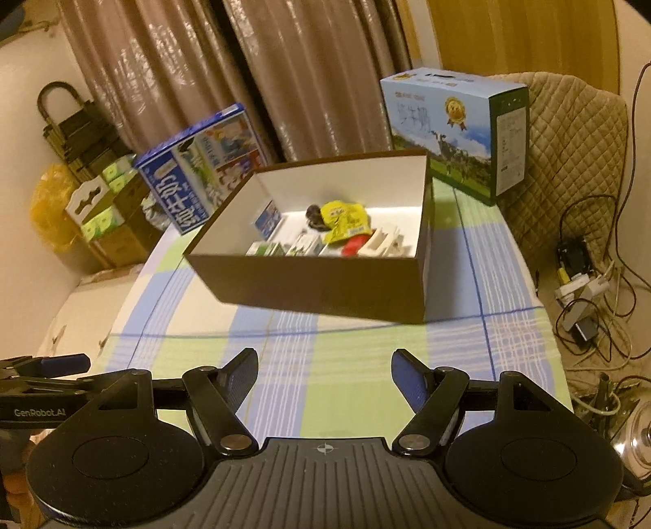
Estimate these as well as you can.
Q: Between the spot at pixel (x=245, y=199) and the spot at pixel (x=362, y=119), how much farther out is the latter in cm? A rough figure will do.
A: 86 cm
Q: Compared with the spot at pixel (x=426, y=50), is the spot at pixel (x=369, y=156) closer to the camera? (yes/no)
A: yes
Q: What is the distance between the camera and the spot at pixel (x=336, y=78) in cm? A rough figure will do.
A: 127 cm
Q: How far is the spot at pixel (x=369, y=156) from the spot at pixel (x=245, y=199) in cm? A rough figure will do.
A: 25 cm
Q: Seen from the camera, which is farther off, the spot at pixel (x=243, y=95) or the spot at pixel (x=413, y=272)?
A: the spot at pixel (x=243, y=95)
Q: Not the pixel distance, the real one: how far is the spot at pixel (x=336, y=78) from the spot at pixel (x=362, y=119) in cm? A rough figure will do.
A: 26 cm
